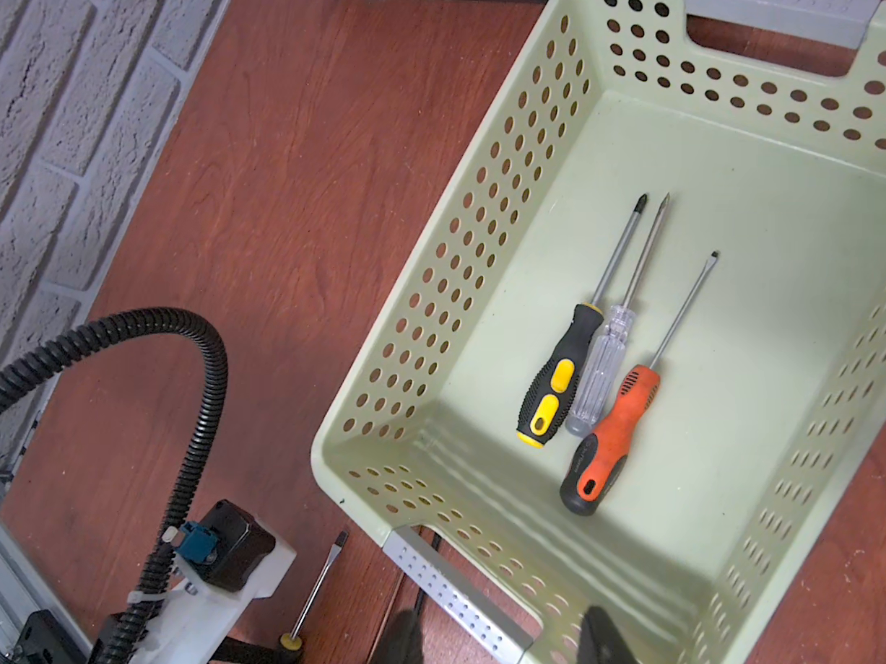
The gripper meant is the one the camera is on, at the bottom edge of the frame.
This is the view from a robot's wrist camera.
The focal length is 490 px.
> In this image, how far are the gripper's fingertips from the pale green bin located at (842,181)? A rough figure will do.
Around 29 cm, I'd say.
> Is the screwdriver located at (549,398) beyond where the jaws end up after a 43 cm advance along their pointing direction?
no
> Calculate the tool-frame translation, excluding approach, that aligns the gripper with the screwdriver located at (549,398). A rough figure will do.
You'd move 2 cm to the right and 5 cm down.
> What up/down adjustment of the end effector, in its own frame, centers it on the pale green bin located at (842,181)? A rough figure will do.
You'd move 5 cm up.
